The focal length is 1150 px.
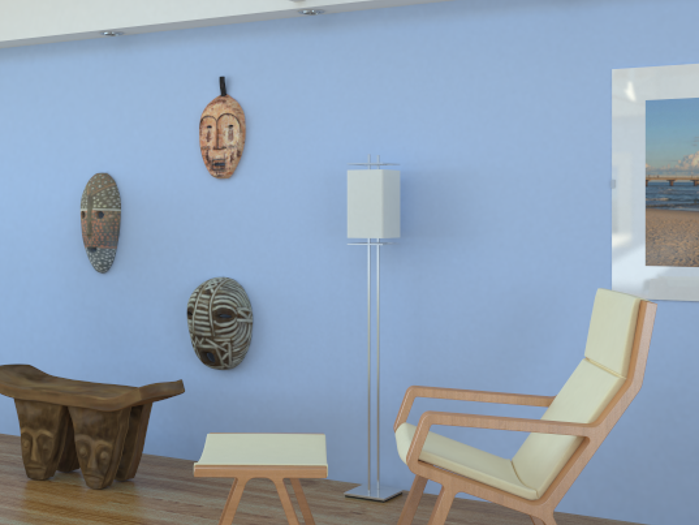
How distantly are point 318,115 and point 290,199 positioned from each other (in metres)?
0.43

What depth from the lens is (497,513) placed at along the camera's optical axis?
4.95m

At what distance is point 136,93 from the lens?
19.6 ft

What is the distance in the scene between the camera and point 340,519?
4.82m

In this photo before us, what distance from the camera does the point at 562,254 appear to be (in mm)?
4940

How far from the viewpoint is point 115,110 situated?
6039 millimetres

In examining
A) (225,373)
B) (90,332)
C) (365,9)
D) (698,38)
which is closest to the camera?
(698,38)

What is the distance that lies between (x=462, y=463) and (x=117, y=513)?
1598 millimetres

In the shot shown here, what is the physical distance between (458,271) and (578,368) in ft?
3.08

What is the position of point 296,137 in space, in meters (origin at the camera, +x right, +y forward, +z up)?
(-0.26, 5.52, 0.60)

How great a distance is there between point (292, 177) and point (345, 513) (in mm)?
1617

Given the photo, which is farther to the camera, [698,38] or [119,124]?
[119,124]

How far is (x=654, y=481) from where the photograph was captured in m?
4.80

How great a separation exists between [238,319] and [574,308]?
1.63m

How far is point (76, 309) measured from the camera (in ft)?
20.4

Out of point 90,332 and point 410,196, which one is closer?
point 410,196

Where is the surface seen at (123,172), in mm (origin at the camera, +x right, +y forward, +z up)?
(-1199, 6032, 475)

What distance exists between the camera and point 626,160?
15.7 ft

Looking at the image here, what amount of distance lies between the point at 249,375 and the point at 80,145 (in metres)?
1.60

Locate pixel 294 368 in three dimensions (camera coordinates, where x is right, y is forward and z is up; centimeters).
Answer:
(-27, 558, -51)

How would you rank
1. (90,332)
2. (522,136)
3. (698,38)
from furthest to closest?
(90,332)
(522,136)
(698,38)

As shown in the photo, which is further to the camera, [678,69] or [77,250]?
[77,250]

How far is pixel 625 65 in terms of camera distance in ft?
15.7
